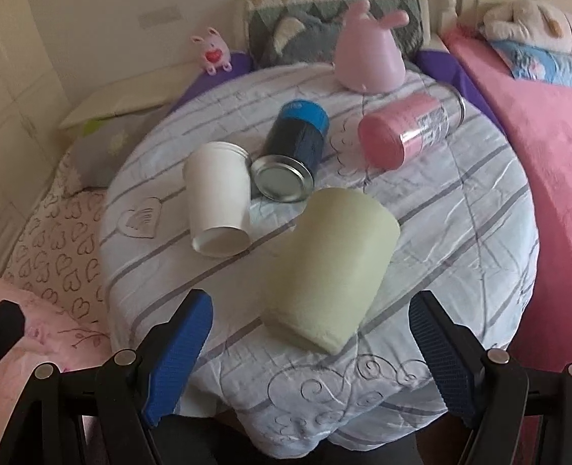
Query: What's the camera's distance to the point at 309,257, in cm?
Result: 20.2 cm
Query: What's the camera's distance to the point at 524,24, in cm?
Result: 67.1 cm
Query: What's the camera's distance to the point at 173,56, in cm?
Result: 134.1 cm
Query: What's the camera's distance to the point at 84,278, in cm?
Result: 85.7 cm
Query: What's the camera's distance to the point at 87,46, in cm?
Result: 129.1 cm
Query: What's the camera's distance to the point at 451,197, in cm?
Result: 28.5 cm
